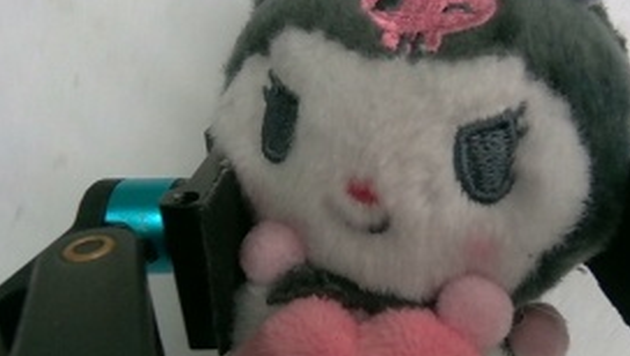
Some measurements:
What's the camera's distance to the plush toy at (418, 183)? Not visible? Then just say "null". 71 mm
